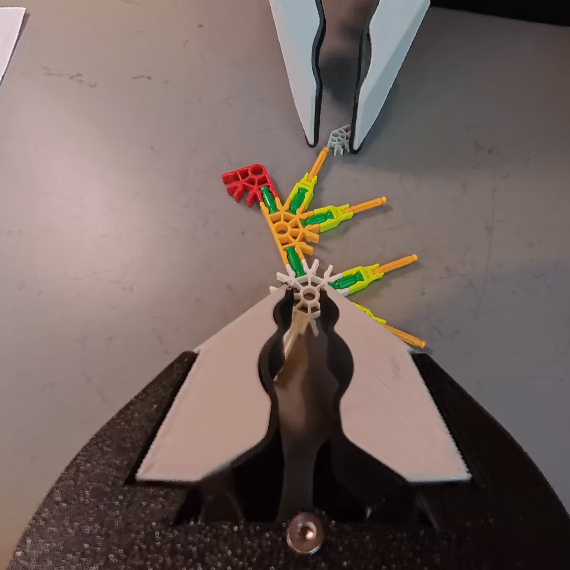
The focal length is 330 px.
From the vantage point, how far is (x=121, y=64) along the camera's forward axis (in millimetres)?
231

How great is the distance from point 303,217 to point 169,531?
145 mm

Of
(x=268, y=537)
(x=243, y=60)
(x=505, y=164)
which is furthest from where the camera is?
(x=243, y=60)

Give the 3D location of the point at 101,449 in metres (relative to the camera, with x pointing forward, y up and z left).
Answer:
(0.068, -0.035, 0.038)

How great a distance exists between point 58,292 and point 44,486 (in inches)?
3.38

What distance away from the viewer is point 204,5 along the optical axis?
251mm

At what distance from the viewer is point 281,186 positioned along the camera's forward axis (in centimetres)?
19.0

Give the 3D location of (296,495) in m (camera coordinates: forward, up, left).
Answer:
(0.126, -0.088, -0.005)

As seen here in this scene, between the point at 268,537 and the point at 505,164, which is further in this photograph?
the point at 505,164

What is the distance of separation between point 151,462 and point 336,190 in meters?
0.160

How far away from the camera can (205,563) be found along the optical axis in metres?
0.045

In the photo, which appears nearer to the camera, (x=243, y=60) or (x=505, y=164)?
(x=505, y=164)

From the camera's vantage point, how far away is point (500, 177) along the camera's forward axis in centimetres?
18.6

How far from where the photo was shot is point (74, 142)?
0.679 ft

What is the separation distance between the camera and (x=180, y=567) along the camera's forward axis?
45 millimetres

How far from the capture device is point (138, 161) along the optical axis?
7.87 inches

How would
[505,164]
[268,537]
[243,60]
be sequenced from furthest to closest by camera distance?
[243,60] → [505,164] → [268,537]

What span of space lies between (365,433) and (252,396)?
0.029 meters

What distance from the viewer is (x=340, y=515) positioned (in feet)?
0.399

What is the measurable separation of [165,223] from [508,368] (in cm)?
18.5

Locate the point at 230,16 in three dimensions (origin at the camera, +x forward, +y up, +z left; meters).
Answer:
(0.246, 0.174, 0.034)

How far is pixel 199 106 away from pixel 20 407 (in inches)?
7.21

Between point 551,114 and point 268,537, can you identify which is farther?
point 551,114
